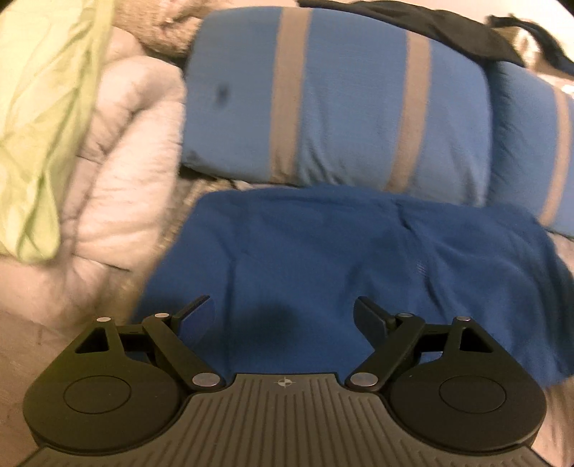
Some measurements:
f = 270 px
> Depth to the blue fleece at [358, 259], please.
A. 1.2 inches B. 2.4 inches C. 4.8 inches D. 9.6 inches
D
> Can you tell if the spot at pixel [224, 369] is closer to the camera than the spot at pixel [258, 310]?
A. No B. Yes
B
> depth of the spot at pixel [184, 374]
A. 4.8 inches B. 9.6 inches C. 2.4 inches D. 19.1 inches
C
> If I'm looking through this camera, how far away is the spot at pixel [320, 304]?
A. 5.2 inches B. 12.3 inches C. 19.0 inches D. 8.0 inches
D
> Is the spot at pixel [268, 277] or the spot at pixel [191, 146] the nearer one?
A. the spot at pixel [191, 146] B. the spot at pixel [268, 277]
B
> Checking: how far is the spot at pixel [190, 73] from my camera right now?
A. 51.2 inches B. 26.7 inches C. 7.3 inches D. 14.0 inches
D
